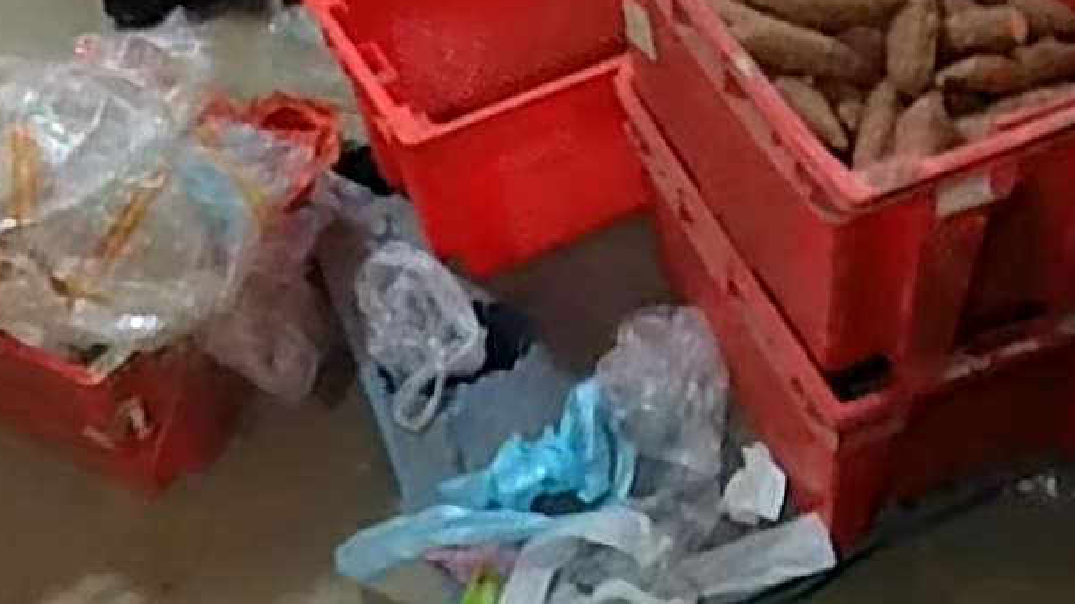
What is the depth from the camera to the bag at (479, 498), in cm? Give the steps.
Opposite edges: (337, 572), (602, 394)
Real size across the view ≈ 38.9 cm
Size in the image = sqrt((602 - 337)^2 + (572 - 394)^2) = 319 px
Focal length ≈ 1240 px
Distance = focal length * real size / size in the image = 1240 * 38.9 / 319 = 151.2 cm
